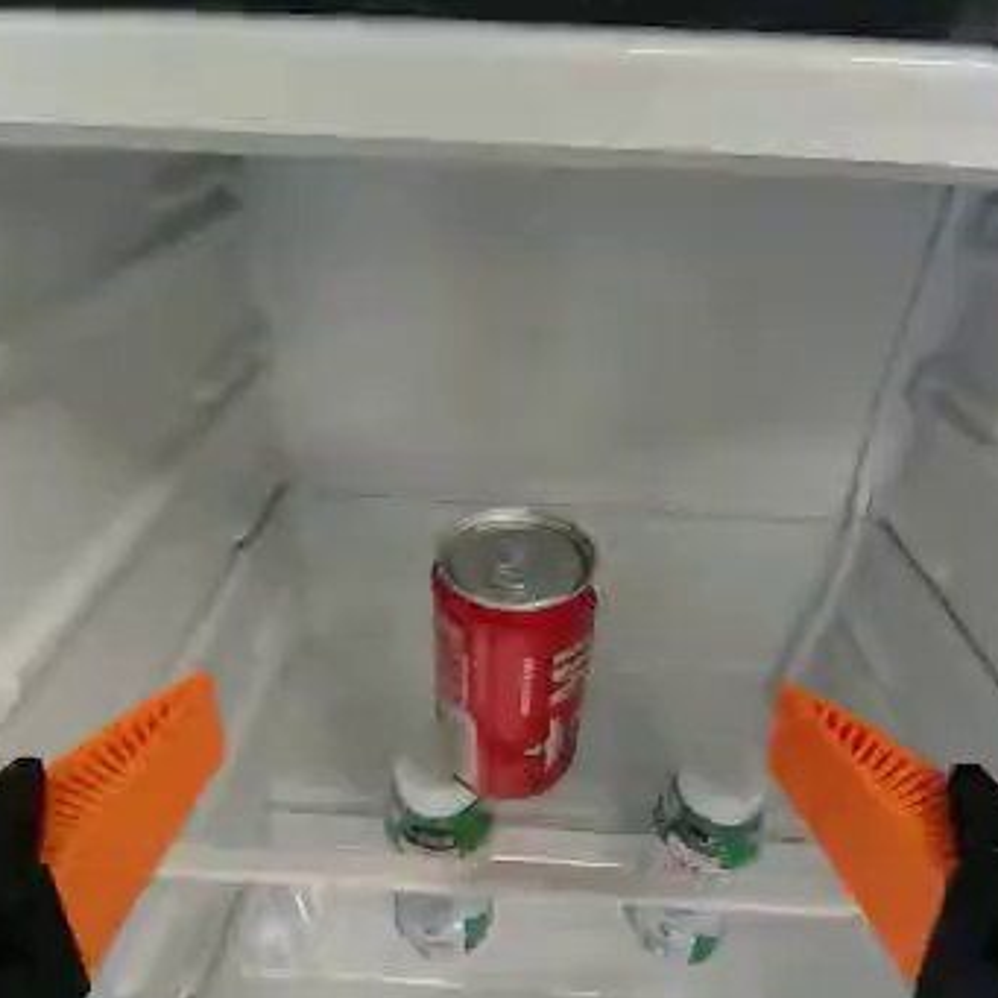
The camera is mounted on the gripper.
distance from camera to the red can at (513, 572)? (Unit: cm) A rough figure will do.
about 24 centimetres

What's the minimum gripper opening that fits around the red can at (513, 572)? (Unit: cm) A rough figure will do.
about 5 centimetres

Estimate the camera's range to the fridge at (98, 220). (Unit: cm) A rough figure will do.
about 25 centimetres

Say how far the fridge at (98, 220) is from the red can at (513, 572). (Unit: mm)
about 192 millimetres

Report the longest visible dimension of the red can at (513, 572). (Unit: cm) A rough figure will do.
about 11 centimetres

